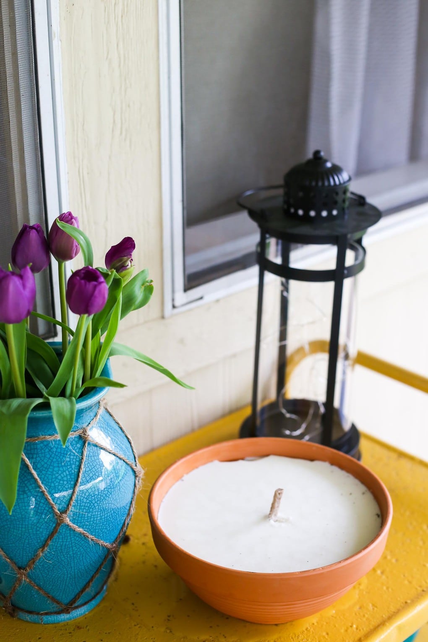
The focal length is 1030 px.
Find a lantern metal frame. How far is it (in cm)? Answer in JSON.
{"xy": [306, 235], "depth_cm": 108.1}
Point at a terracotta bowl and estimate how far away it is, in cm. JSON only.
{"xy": [268, 585], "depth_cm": 91.1}
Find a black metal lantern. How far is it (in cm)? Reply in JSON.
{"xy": [307, 225], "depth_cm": 110.5}
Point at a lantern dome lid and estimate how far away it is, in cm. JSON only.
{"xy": [317, 173], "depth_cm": 110.1}
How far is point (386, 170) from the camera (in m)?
1.503
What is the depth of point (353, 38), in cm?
133.7
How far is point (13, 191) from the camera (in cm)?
100.9
